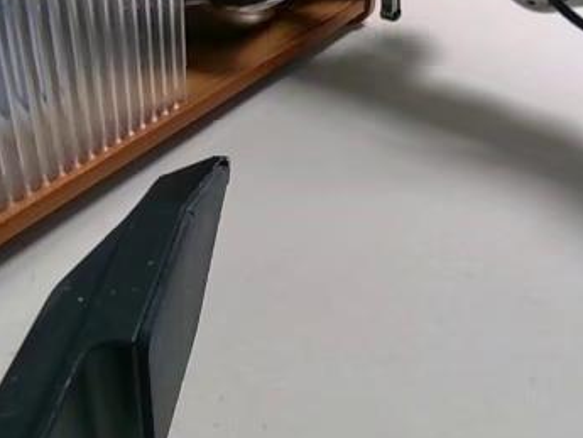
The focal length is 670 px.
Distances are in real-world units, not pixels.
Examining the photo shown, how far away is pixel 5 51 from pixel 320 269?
136 millimetres

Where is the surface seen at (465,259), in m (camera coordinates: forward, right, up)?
(0.277, 0.073, -0.017)

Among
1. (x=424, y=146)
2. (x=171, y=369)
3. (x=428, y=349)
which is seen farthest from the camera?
(x=424, y=146)

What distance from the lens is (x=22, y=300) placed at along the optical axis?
241 mm

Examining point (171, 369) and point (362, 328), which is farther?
point (362, 328)

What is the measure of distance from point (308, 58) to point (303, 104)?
0.060 meters

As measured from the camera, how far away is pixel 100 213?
0.284m

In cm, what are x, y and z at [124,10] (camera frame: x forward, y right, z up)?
(26.6, -6.6, 8.3)

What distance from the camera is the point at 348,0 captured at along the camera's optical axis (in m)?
0.455

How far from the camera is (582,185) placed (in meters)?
0.327

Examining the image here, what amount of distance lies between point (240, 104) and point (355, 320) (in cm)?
16.6

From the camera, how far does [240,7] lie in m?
0.371

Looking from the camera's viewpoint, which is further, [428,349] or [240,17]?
[240,17]

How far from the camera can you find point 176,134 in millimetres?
338

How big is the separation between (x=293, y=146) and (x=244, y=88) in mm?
64

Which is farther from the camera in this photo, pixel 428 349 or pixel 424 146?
pixel 424 146

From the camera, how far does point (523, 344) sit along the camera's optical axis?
0.788ft

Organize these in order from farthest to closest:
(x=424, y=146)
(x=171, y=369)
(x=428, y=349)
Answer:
(x=424, y=146)
(x=428, y=349)
(x=171, y=369)

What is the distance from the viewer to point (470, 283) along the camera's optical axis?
0.266 meters

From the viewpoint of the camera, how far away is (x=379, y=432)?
0.210 metres

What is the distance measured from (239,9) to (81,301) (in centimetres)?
32.3

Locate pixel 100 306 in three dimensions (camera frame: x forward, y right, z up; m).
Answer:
(0.074, -0.020, -0.009)

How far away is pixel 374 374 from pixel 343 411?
0.019 meters
